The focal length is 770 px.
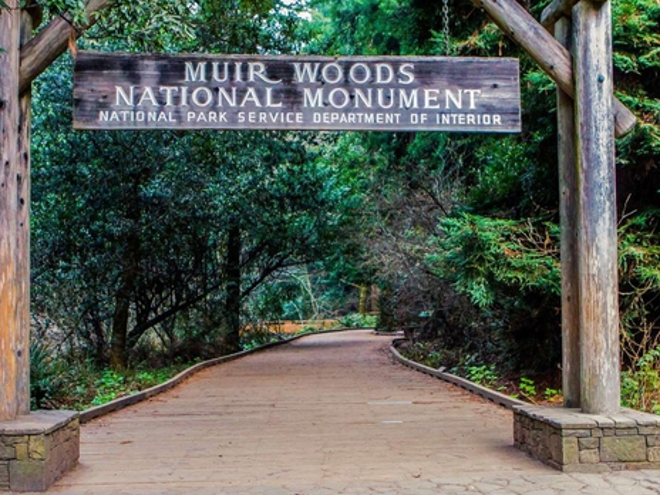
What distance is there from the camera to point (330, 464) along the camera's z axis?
21.1 ft

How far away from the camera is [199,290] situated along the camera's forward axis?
61.4 feet

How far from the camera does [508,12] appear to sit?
6.35 metres

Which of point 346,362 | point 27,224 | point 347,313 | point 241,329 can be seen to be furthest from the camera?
point 347,313

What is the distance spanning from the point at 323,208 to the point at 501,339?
946cm

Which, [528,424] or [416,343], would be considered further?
[416,343]

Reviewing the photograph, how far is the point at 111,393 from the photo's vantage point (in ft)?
38.5

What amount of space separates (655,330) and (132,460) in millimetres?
6312

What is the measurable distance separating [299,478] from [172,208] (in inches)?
396

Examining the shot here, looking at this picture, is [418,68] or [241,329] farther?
[241,329]

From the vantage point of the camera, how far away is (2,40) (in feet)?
19.0

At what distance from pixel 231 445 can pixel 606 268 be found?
3.82 meters

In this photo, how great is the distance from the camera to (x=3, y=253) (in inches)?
223

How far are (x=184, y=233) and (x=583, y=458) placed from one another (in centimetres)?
1202

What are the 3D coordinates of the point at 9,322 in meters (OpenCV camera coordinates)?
(-2.38, 0.55, 5.65)

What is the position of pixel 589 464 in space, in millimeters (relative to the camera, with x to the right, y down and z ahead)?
(1913, 1600, 5755)

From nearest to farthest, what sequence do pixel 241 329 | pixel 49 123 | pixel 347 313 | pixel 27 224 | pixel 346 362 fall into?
pixel 27 224
pixel 49 123
pixel 346 362
pixel 241 329
pixel 347 313

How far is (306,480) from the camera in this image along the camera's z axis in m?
5.82

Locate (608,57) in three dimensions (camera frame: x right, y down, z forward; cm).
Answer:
(227, -155, 639)

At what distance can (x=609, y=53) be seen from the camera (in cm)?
640

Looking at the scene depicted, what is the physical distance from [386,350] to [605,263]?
16.1 m

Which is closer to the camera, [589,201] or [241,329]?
[589,201]

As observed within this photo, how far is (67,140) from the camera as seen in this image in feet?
46.9
